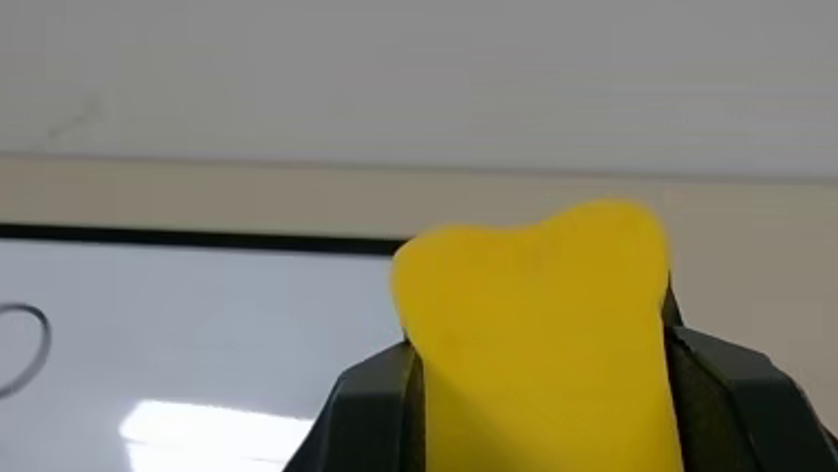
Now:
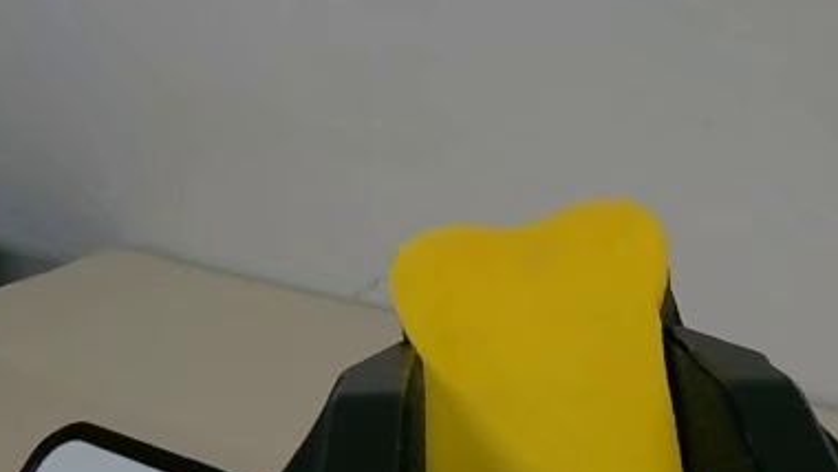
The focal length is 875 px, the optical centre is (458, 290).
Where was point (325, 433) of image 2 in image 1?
on the gripper
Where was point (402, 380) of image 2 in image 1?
on the gripper
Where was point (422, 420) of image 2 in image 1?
on the gripper
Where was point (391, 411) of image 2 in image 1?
on the gripper
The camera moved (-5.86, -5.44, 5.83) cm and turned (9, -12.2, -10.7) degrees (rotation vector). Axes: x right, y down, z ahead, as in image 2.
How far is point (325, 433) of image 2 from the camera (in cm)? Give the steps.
In image 1: it moves with the camera, so can't triangulate
Estimated depth ≈ 7.7 cm
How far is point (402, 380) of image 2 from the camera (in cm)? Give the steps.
In image 1: it moves with the camera, so can't triangulate
Estimated depth ≈ 8.5 cm
